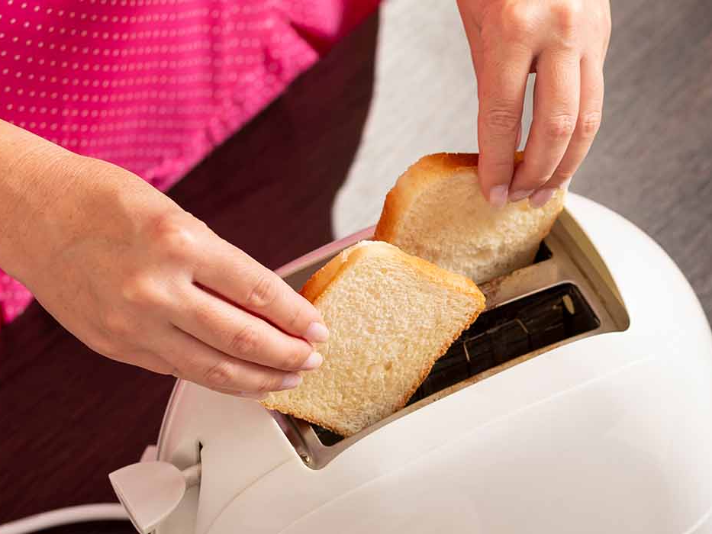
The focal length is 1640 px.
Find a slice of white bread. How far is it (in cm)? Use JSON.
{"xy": [376, 335], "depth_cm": 64.6}
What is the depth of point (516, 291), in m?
0.684
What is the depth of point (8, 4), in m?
0.734
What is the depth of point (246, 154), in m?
0.890
